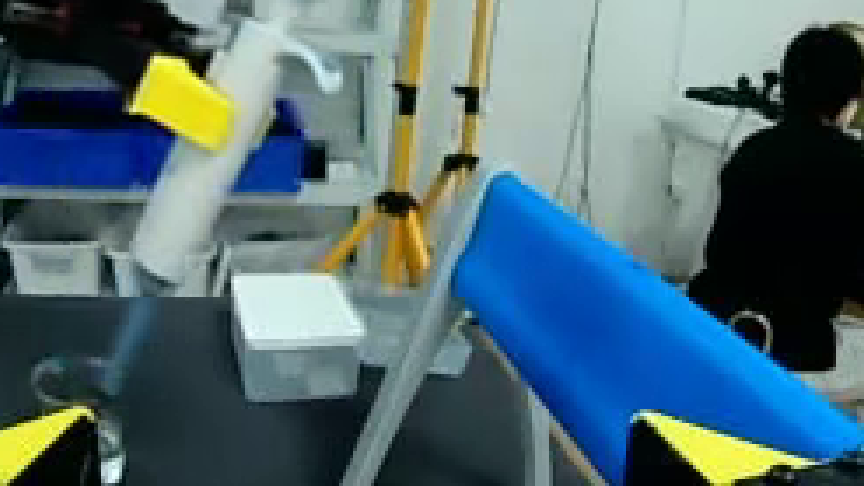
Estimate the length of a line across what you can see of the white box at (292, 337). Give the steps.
Physical size ≈ 11.0 cm
Opposite edges: (232, 337), (362, 337)
Size in the image = 362 - 232 = 130 px
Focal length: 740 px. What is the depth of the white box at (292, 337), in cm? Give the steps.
Depth = focal length * physical size / size in the image = 740 * 11.0 / 130 = 62.6 cm
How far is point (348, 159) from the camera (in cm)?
243.5
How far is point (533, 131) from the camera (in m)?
2.676
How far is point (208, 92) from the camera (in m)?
0.287
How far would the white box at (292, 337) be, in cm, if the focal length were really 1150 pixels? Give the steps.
Depth = focal length * physical size / size in the image = 1150 * 11.0 / 130 = 97.3 cm
